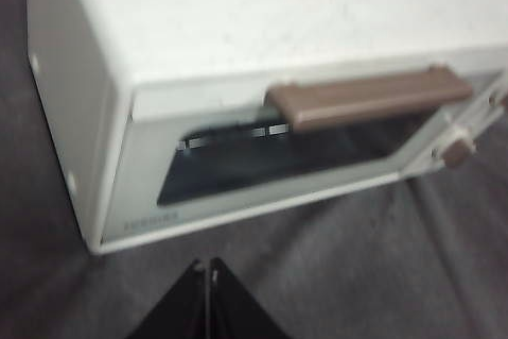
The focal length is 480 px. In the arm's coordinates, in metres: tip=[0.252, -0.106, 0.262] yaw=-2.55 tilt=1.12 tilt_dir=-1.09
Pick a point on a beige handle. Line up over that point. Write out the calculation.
Beige handle: pixel (370, 98)
Where the gripper would land: below the image
Error right in the image ≈ 0.098 m
Error up in the image ≈ 0.141 m
Image right, in the arm's axes = (cos(yaw), sin(yaw)) = (cos(-2.55), sin(-2.55)) = (-0.830, -0.558)
Image up, in the arm's axes = (-sin(yaw), cos(yaw)) = (0.558, -0.830)
Move = error right × image right + error up × image up = 0.098 × (-0.830, -0.558) + 0.141 × (0.558, -0.830) = (-0.003, -0.172) m
Goal = tip + move = (0.252, -0.106) + (-0.003, -0.172) = (0.249, -0.278) m
Distance to move = √((-0.003)² + (-0.172)²) = 0.172 m
Lined up to begin with (within 0.02 m)? 0.172 ≥ 0.02, so no
